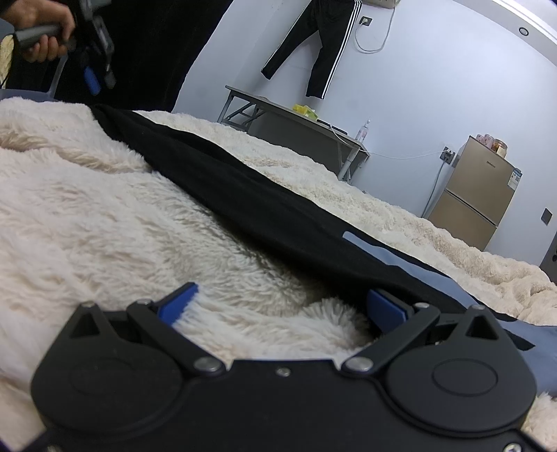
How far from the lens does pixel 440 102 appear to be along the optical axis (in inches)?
54.37

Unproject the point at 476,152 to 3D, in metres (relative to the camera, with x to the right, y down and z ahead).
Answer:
(0.997, -0.409, 1.025)

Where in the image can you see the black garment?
(222, 181)

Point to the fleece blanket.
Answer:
[87, 208]

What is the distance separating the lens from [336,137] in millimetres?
1324

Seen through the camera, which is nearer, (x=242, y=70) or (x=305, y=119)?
(x=305, y=119)

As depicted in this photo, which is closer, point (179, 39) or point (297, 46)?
point (179, 39)

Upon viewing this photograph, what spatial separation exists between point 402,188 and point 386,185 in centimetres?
11.6

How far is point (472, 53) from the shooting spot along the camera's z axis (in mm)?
1176

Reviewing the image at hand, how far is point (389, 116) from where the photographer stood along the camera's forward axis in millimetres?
1553

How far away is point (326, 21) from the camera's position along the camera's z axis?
4.872 ft

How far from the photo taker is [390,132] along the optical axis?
61.66 inches

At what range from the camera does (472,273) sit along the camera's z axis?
50.3 cm

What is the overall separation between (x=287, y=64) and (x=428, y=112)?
3.781 ft

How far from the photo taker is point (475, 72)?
3.966ft

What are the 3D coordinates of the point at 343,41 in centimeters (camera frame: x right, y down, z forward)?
(43.6, -140.1, 150.0)

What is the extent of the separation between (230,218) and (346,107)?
5.902ft

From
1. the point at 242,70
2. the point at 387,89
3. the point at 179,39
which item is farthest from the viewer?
the point at 242,70

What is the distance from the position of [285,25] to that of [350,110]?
106.3 cm
